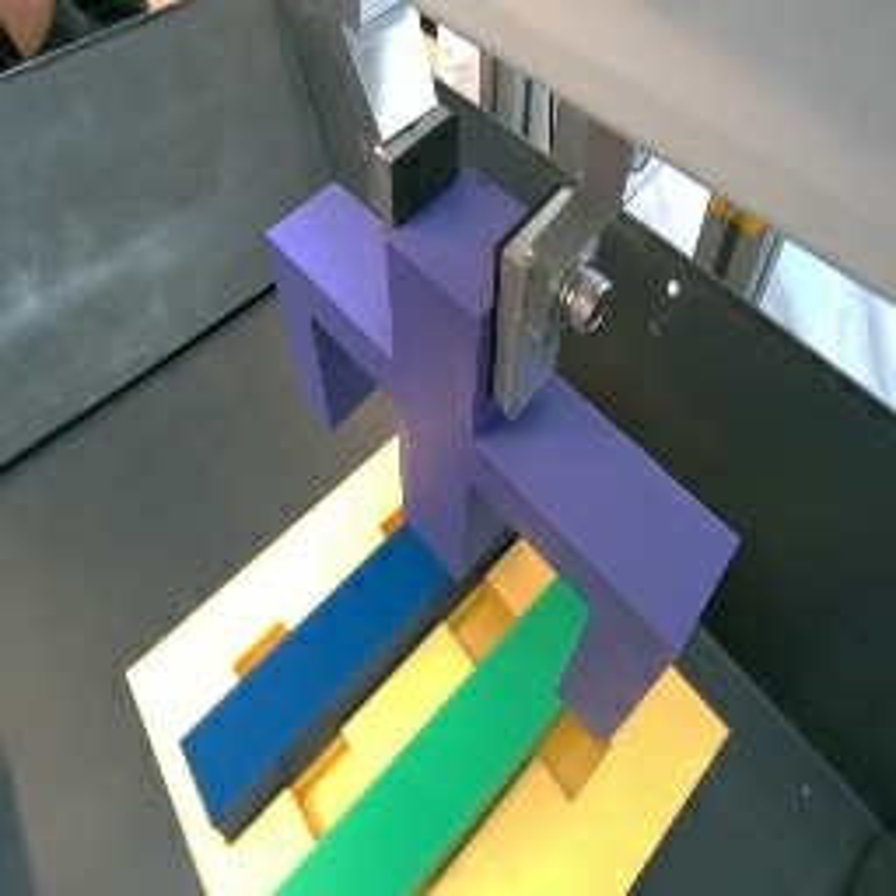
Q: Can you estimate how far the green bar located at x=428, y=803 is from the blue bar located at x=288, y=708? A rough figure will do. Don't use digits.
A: Eight centimetres.
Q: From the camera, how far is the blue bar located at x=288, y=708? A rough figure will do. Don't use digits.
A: Twenty-six centimetres.
